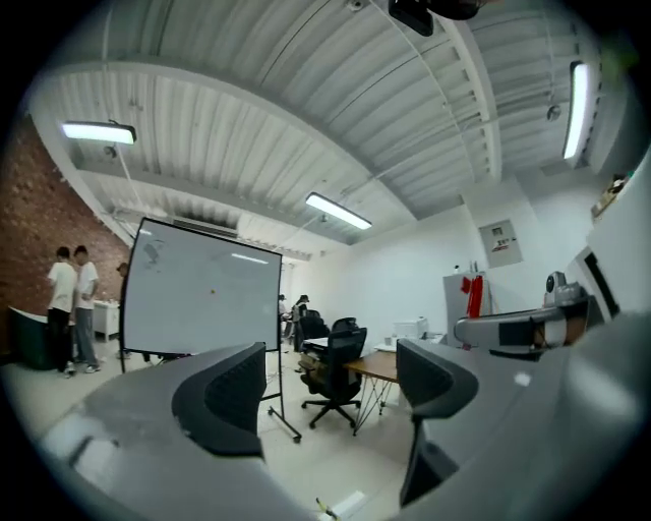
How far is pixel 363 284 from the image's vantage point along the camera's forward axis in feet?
10.413

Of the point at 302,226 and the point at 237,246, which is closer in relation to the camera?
the point at 237,246

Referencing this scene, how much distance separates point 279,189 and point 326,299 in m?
2.869

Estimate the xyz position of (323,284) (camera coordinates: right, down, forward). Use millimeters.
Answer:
(-194, 551, 4166)

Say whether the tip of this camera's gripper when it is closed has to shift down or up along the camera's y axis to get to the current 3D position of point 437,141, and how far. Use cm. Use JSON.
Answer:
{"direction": "up", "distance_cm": 140.6}

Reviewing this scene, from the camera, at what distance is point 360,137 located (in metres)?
1.333

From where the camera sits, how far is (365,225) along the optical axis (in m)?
2.363

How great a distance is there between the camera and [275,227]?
319.4 cm

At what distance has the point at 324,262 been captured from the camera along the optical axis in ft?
14.201

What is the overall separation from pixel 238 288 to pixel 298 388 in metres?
1.797

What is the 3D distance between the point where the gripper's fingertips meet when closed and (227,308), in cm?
118.3

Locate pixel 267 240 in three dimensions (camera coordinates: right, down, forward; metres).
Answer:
(-1.683, -0.624, 3.833)

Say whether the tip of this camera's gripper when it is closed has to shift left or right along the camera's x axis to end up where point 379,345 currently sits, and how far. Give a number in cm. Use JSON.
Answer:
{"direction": "right", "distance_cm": 54.8}

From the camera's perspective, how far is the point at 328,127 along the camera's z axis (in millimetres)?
1221

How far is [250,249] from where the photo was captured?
1178mm

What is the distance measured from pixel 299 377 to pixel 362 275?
2283 millimetres

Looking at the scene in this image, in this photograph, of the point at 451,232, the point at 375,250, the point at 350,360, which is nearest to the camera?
the point at 350,360

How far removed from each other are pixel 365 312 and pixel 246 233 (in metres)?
3.283

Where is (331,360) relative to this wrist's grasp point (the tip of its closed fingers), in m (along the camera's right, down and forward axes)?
(-0.008, 0.729, 1.016)

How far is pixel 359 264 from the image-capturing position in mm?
3352

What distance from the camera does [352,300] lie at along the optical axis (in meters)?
3.324

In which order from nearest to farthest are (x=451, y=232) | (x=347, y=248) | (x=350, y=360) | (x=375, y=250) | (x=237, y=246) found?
(x=237, y=246) < (x=350, y=360) < (x=451, y=232) < (x=375, y=250) < (x=347, y=248)

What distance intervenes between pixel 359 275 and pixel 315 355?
2.175 metres

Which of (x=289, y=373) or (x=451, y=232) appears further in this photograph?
(x=289, y=373)

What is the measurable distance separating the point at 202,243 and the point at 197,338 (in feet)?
2.168

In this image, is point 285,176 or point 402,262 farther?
point 402,262

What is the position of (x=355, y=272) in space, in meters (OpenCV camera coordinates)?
(0.548, 0.177, 3.407)
